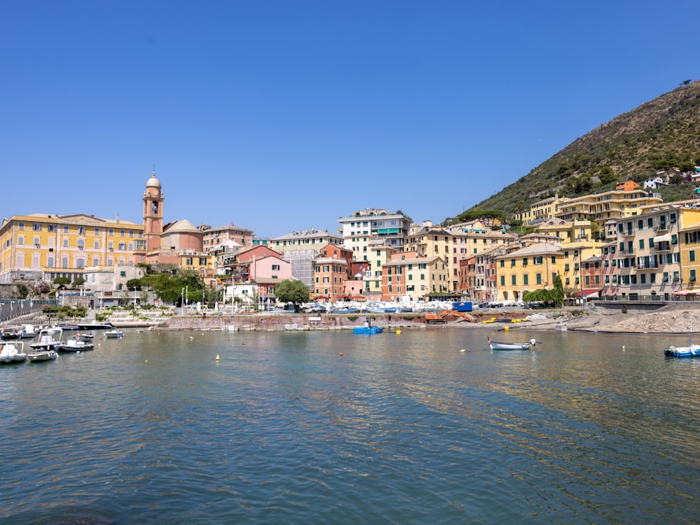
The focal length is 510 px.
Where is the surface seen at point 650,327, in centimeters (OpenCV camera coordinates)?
(3094, 676, 5129)

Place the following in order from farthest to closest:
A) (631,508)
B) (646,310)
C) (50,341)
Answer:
(646,310) > (50,341) > (631,508)

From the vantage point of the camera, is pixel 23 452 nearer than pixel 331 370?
Yes

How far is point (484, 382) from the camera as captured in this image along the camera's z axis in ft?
89.5

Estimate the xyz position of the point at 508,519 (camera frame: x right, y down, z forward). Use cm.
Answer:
(361, 585, 1144)

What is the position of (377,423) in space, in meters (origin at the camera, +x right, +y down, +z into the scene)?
(1.07, 6.19, 19.50)

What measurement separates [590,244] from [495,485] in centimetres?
6837

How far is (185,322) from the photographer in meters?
72.6

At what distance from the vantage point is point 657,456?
15051 millimetres

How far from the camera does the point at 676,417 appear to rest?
19.2 m

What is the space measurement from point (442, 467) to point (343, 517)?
13.1 ft

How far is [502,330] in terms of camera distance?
59.6 m

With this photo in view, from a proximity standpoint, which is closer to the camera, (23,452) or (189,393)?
(23,452)

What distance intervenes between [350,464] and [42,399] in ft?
61.1

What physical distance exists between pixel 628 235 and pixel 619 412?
4775 centimetres

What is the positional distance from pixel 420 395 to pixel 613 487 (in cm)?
1192

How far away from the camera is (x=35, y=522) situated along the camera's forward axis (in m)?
11.7

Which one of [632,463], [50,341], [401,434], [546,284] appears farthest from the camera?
[546,284]

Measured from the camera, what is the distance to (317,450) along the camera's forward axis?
16417mm

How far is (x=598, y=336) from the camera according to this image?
5080 centimetres

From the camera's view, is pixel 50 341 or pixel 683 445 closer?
pixel 683 445

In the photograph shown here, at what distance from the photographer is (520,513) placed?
1171 cm

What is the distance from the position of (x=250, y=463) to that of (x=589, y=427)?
12.0m
